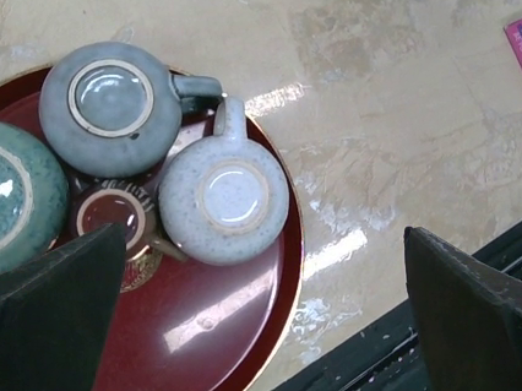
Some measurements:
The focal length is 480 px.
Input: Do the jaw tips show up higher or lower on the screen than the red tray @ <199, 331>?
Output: higher
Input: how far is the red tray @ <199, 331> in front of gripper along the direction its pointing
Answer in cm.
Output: 7.4 centimetres
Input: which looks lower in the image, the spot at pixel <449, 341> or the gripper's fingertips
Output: the spot at pixel <449, 341>
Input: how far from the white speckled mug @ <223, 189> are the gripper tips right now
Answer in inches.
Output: 7.2 inches
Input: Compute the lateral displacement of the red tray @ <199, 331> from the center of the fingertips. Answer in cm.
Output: 6.6 centimetres left
